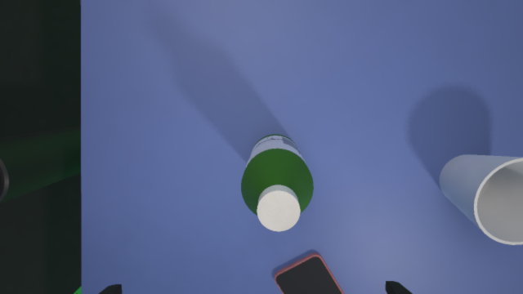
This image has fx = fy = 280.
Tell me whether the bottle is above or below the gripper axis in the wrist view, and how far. up 2.1 centimetres
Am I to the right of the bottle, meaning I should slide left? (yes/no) no
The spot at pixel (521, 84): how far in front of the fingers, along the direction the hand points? 23.9 centimetres
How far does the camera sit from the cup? 34.6 centimetres
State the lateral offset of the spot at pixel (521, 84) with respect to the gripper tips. right 31.8 centimetres
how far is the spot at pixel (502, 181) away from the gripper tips 37.3 centimetres
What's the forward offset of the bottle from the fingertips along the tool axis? 10.7 centimetres
